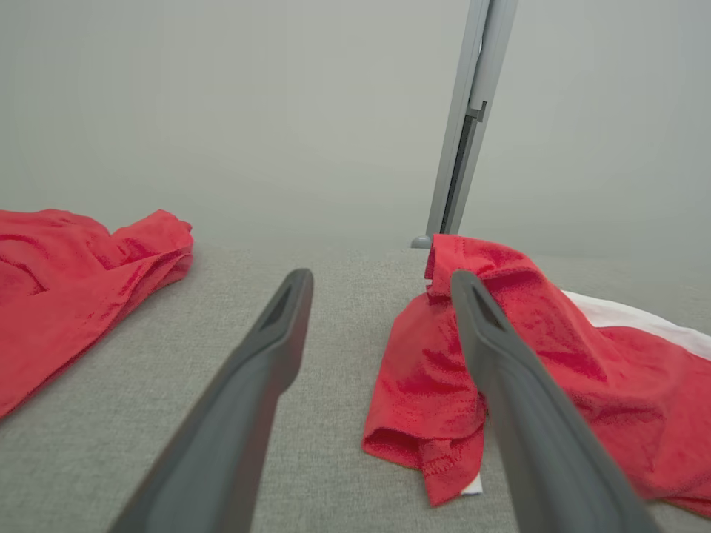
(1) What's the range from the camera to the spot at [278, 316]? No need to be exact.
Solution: 9 centimeters from the camera.
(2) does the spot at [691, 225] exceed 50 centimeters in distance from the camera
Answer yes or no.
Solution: Yes
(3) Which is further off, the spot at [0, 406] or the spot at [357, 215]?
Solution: The spot at [357, 215] is the farther one.
